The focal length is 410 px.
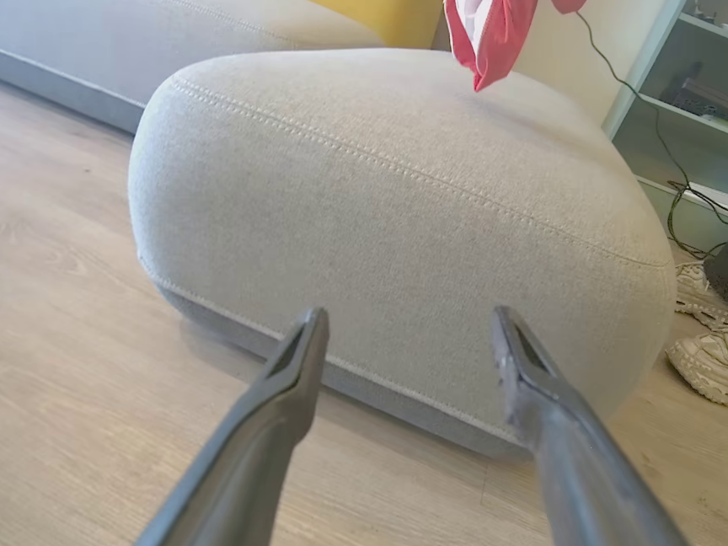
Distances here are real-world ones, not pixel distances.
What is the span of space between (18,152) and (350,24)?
74.0cm

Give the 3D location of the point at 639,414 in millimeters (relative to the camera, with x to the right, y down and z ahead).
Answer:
(462, 241, 639)

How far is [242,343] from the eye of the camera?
0.52 metres

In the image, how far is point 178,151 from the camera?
41.1 cm

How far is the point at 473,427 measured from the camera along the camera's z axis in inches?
17.06

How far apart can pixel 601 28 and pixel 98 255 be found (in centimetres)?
162.5

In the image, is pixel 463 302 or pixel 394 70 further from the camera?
pixel 394 70

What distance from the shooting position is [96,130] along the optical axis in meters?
1.02

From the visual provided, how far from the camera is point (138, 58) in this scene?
2.849 feet

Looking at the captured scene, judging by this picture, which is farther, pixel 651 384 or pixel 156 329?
pixel 651 384

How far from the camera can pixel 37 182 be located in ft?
2.64

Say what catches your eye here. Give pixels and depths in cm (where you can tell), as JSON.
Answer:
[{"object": "seat", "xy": [392, 189], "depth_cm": 35.5}, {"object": "red garment", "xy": [493, 19]}]

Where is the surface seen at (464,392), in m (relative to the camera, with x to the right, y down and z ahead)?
(0.100, 0.120, 0.407)

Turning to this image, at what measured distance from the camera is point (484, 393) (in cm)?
39.8

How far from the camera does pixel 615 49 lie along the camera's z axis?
1340mm

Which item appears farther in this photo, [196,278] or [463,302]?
[196,278]

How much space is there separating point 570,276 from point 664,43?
1506 mm

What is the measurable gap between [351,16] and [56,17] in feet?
2.20
